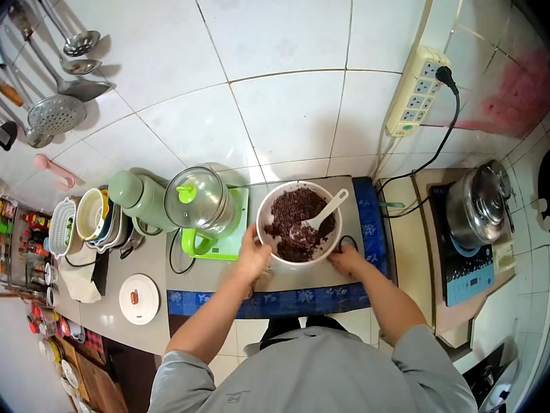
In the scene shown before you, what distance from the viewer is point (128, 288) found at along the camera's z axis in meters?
0.591

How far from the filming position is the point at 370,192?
66.8 centimetres

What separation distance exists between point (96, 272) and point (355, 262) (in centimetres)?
89.3

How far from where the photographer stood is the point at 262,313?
0.576 meters

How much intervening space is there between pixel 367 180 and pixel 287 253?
0.392m

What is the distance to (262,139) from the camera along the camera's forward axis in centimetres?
47.5

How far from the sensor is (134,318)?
53.8cm

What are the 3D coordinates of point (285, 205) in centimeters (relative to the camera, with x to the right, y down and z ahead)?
(2.7, -0.3, 55.2)

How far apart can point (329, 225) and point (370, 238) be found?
0.181m

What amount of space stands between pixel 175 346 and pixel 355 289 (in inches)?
20.32

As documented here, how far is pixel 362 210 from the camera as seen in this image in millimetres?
644

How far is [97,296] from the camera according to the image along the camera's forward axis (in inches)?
21.93

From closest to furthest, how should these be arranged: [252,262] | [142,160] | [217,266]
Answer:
1. [252,262]
2. [142,160]
3. [217,266]

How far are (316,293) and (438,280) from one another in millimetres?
430

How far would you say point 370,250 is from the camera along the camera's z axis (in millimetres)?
601

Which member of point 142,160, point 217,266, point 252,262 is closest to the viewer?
point 252,262

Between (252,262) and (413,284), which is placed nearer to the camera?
(252,262)

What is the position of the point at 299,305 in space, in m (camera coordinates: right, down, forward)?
(0.074, 0.289, 0.571)

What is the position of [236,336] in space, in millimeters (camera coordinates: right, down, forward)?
(-247, 854, 1197)

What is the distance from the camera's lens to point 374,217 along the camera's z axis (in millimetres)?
640

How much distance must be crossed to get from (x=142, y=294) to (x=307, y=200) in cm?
62.7

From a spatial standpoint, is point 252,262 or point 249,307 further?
point 249,307
